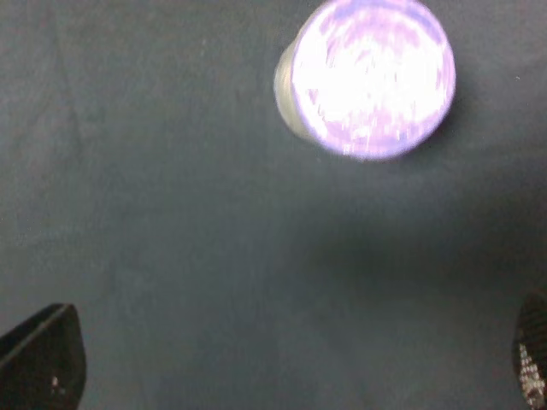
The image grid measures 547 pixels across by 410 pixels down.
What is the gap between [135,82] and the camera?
1.008ft

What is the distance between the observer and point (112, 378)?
33.5cm

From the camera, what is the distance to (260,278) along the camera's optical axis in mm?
332

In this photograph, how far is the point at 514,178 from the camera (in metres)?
0.33

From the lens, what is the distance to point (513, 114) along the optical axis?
328 millimetres

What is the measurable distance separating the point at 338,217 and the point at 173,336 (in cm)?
13.1

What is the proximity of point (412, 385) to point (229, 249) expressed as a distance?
0.15 m

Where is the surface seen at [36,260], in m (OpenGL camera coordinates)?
(-0.144, -0.036, -0.319)

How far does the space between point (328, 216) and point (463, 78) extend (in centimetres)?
11.8

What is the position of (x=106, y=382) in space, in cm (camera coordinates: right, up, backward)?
(-10.6, -11.5, -33.5)

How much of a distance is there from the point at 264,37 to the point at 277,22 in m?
0.01

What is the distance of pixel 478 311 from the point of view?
34.7 centimetres

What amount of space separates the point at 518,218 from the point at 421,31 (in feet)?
0.64

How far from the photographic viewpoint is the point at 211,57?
1.013 feet

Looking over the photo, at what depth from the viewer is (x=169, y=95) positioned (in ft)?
1.02

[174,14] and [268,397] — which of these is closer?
[174,14]

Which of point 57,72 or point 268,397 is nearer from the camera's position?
point 57,72

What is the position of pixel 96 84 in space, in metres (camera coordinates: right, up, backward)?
(-0.103, 0.068, -0.306)

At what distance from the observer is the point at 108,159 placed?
1.026 ft

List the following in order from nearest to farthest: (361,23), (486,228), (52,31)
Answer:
(361,23) → (52,31) → (486,228)

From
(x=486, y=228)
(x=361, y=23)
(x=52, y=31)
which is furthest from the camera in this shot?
(x=486, y=228)

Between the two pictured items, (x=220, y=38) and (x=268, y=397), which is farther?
(x=268, y=397)

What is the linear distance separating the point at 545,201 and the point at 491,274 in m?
0.06
